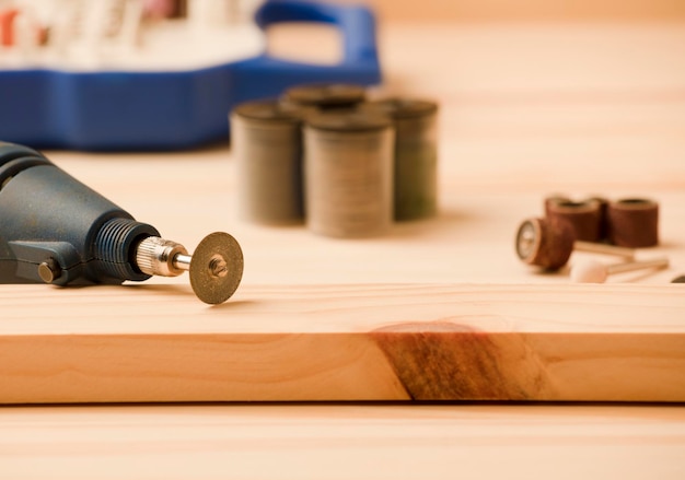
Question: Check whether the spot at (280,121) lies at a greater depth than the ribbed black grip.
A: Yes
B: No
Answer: A

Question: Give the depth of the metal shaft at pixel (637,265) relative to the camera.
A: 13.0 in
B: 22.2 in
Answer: B

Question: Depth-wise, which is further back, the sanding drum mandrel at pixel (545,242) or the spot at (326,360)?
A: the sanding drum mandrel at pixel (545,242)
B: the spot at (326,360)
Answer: A

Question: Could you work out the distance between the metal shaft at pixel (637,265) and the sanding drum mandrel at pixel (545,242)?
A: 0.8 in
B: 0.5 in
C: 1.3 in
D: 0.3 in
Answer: C

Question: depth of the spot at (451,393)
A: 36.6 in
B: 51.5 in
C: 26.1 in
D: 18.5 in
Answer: D

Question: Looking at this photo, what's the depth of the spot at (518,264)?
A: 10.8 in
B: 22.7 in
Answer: B

